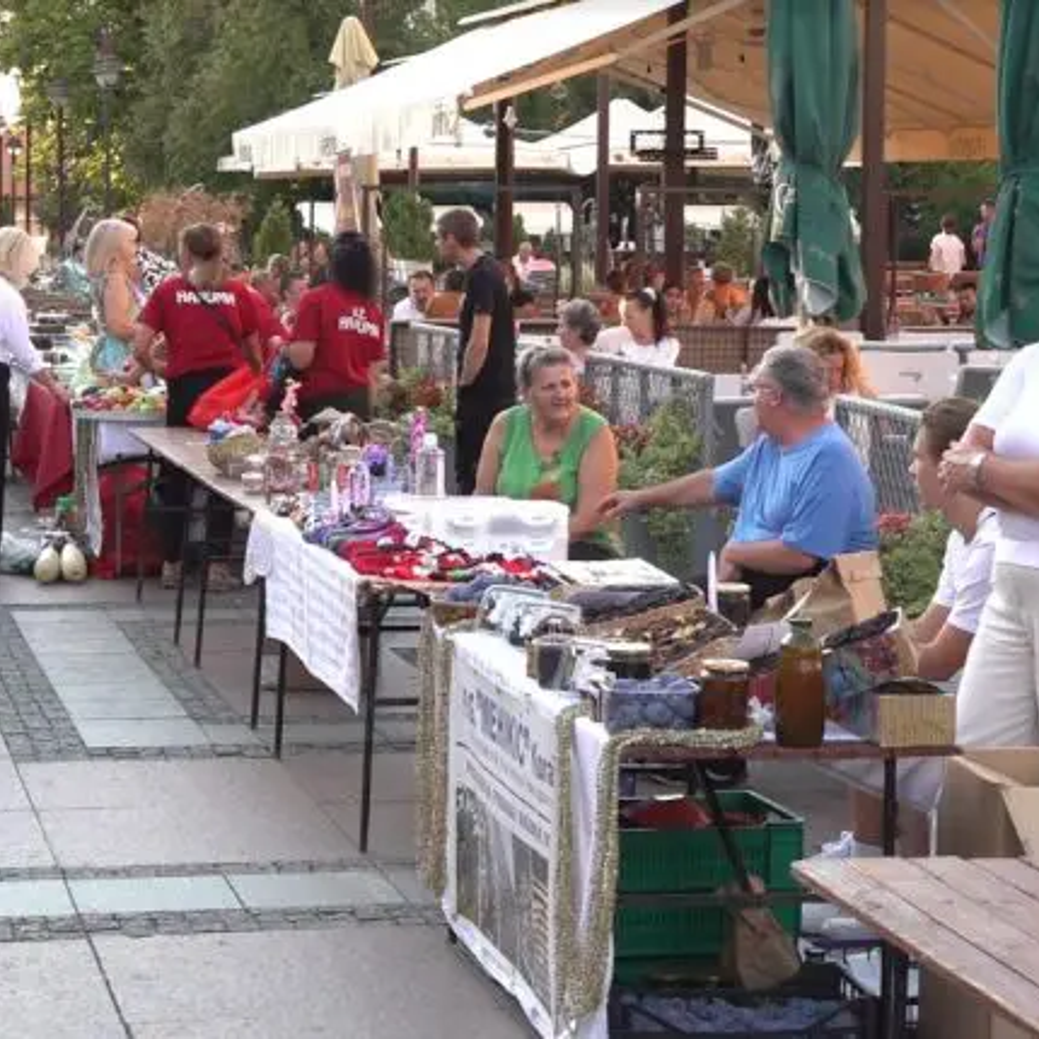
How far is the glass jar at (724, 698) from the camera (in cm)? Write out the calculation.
Endpoints: (723, 658), (723, 729)
Actual size ≈ 14.6 cm
Size in pixels = 729 - 658 = 71 px
Focal length ≈ 3030 px
Depth = focal length · actual size / size in pixels = 3030 · 14.6 / 71 = 623.1 cm
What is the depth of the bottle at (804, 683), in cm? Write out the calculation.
Endpoints: (801, 618), (800, 749)
Actual size ≈ 27.1 cm
Size in pixels = √((801 - 800)² + (749 - 618)²) = 131 px
Depth = focal length · actual size / size in pixels = 3030 · 27.1 / 131 = 626.8 cm
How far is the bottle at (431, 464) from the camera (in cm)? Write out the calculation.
Endpoints: (430, 432), (430, 496)
Actual size ≈ 22.3 cm
Size in pixels = 496 - 432 = 64 px
Depth = focal length · actual size / size in pixels = 3030 · 22.3 / 64 = 1055.8 cm
